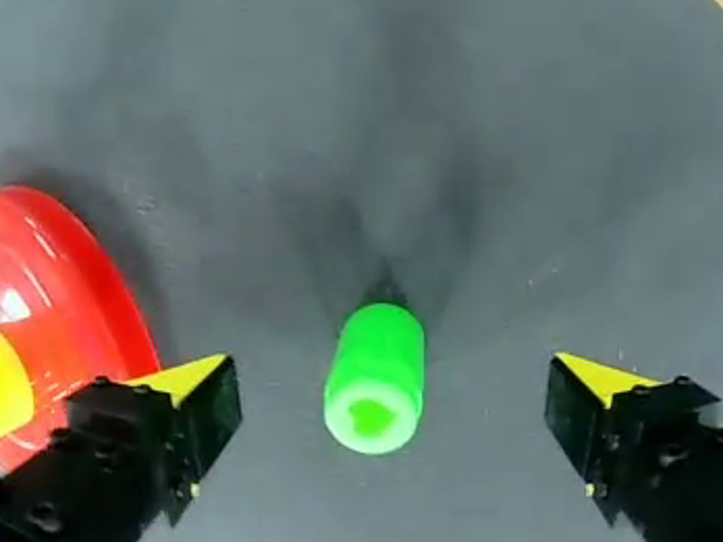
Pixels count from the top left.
- Locate the green cylinder and estimate the distance from the camera (millimeters). It may not be in the frame, in which case answer "unknown".
- <375, 381>, 100mm
- What's the distance from my viewpoint to the point at <140, 23>? Roughly is fine.
- 141mm
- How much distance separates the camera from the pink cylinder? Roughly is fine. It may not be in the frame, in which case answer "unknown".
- unknown
